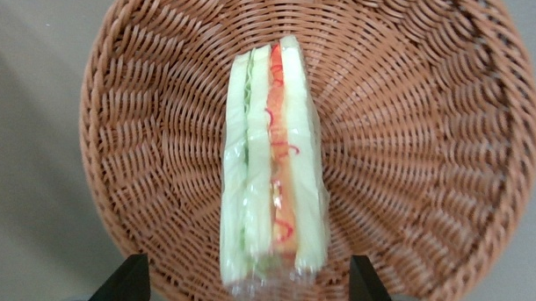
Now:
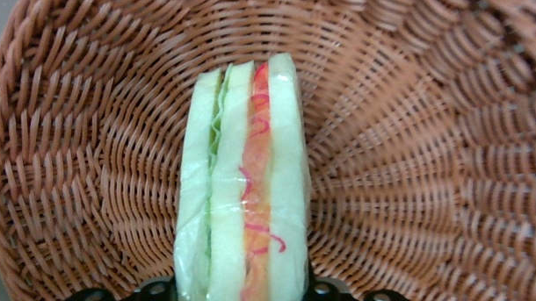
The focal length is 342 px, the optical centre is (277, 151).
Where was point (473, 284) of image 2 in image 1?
[453, 196]
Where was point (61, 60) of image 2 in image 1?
[135, 49]
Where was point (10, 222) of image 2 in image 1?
[104, 172]
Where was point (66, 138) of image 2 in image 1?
[137, 110]
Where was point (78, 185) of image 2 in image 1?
[146, 147]
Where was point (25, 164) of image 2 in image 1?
[112, 129]
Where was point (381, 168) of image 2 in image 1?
[375, 110]
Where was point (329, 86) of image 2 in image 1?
[331, 52]
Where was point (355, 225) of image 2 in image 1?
[359, 158]
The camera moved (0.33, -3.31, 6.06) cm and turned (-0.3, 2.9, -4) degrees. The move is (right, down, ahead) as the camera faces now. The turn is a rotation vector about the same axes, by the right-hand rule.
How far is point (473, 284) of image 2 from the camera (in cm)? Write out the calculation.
In image 1: (453, 196)
Lens distortion: small
With the camera's turn undone = (453, 196) rotated by (0.3, -2.9, 4) degrees = (428, 204)
Disparity in y = 204 - 284 = -80 px
Pixels from centre = 204 - 151 = 53 px
Depth = (focal length * move down - pixels from centre * move ahead) / disparity = (342 * (-3.31) - 53 * 6.06) / (-80) = (-1132.02 - 321.18) / (-80) = -1453.2 / (-80) = 18.2 cm
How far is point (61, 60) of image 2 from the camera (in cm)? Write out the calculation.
In image 1: (135, 49)
Lens distortion: small
With the camera's turn undone = (135, 49) rotated by (0.3, -2.9, 4) degrees = (122, 34)
Disparity in x = 122 - 61 = 61 px
Pixels from centre = 122 - 277 = -155 px
Depth = (focal length * move right - pixels from centre * move ahead) / disparity = (342 * 0.33 - (-155) * 6.06) / 61 = (112.86 - (-939.3)) / 61 = 1052.16 / 61 = 17.2 cm
